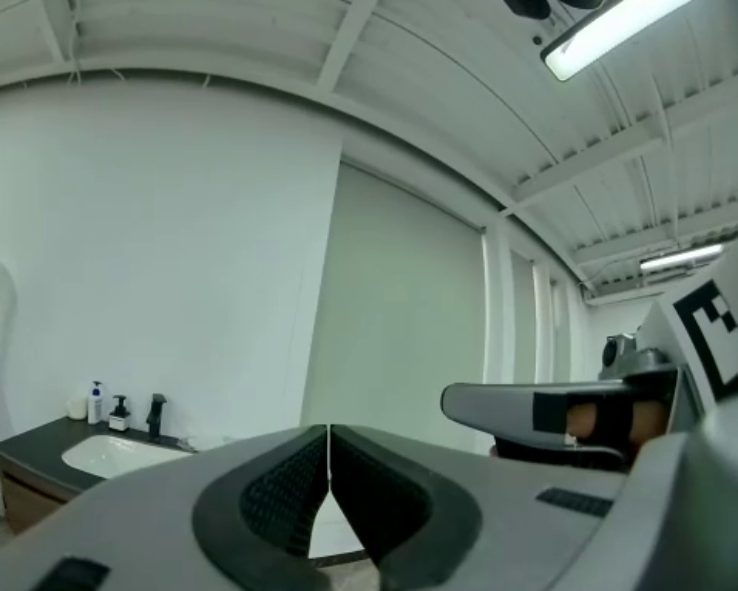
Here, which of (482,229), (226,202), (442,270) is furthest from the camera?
(482,229)

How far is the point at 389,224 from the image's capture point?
5.457 ft

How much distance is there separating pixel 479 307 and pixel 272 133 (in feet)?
6.647

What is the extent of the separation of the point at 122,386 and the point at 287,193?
120.5 centimetres

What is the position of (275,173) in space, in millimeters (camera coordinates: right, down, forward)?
(-483, -673, 1125)

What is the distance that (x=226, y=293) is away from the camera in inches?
34.91

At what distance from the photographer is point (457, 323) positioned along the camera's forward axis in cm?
179.7

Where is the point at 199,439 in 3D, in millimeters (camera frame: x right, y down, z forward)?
(-657, 575, 675)

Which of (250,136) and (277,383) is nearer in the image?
(277,383)

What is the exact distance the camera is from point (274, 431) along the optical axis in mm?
858

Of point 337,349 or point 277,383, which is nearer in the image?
point 277,383

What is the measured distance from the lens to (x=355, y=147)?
5.140 feet

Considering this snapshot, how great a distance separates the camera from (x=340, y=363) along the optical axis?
4.068 feet

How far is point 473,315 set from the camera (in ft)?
6.300

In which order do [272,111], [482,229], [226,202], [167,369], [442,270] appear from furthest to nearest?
[482,229] → [442,270] → [272,111] → [226,202] → [167,369]

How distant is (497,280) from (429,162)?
3.841 ft

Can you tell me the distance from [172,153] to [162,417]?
1304 mm

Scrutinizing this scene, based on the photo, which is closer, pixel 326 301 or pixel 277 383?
pixel 277 383

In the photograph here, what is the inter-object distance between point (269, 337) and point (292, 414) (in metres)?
0.365

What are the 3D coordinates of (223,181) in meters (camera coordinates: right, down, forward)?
(-0.710, -0.596, 0.974)

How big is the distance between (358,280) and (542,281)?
254.8 centimetres

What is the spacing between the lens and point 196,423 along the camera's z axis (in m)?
0.708

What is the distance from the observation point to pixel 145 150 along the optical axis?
0.787 meters
